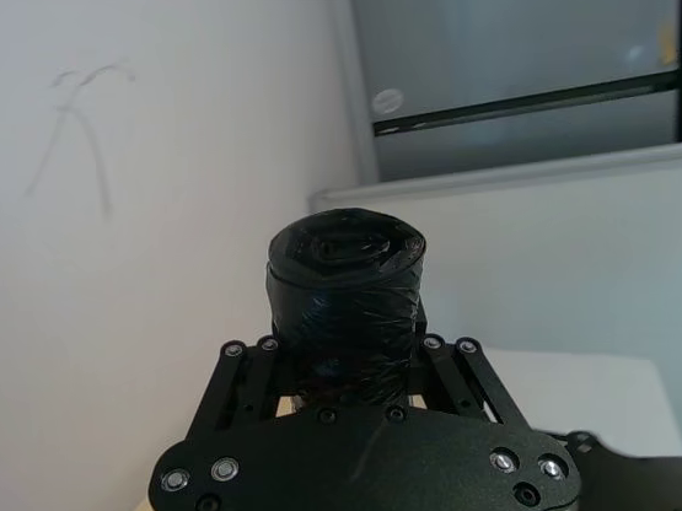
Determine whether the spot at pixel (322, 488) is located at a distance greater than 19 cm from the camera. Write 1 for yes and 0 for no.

0

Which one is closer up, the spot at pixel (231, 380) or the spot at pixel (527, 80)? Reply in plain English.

Weighing the spot at pixel (231, 380) against the spot at pixel (527, 80) for camera distance, the nearer is the spot at pixel (231, 380).

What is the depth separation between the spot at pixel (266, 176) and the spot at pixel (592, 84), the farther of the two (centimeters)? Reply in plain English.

Measured from the camera, the spot at pixel (592, 84) sits behind the spot at pixel (266, 176) by 40.0 cm.

